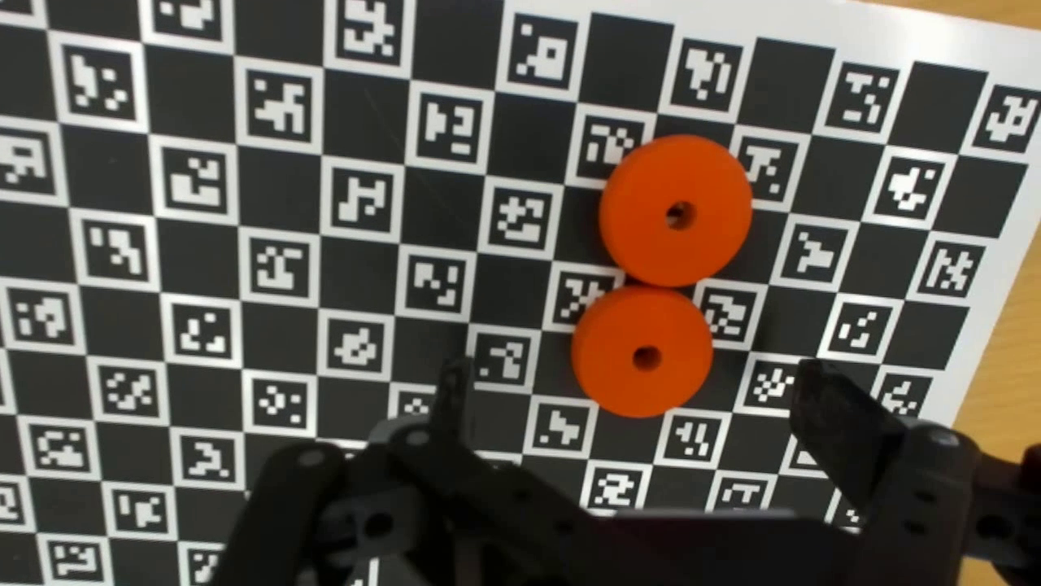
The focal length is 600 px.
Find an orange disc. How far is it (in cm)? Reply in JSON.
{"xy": [677, 194], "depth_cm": 14.2}
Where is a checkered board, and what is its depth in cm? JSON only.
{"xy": [305, 173], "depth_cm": 14.7}
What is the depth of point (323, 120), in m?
0.143
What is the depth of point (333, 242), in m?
0.153
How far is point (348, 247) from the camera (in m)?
0.153
